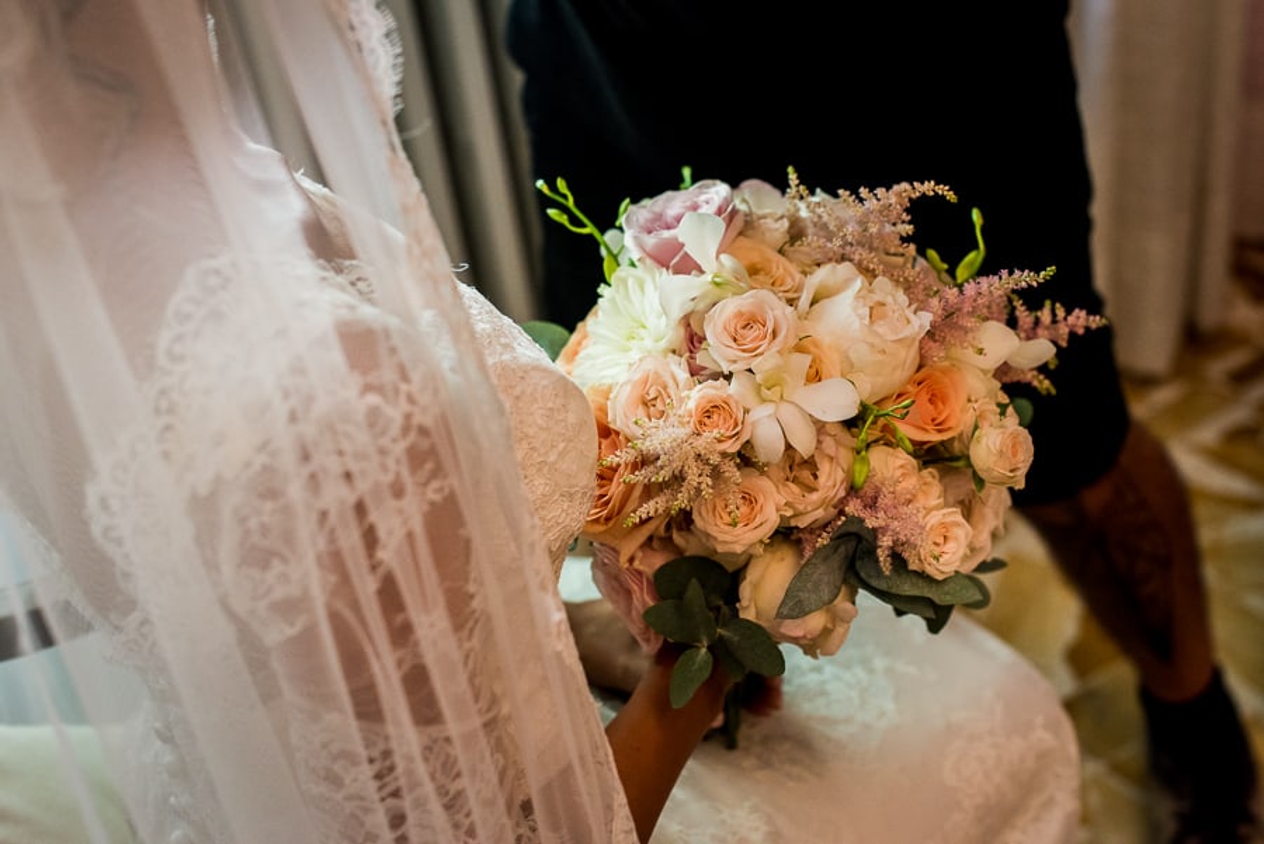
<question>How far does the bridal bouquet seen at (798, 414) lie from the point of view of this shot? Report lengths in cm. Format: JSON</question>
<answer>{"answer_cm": 85.5}</answer>
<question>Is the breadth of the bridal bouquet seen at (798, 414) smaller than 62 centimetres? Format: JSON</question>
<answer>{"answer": true}</answer>
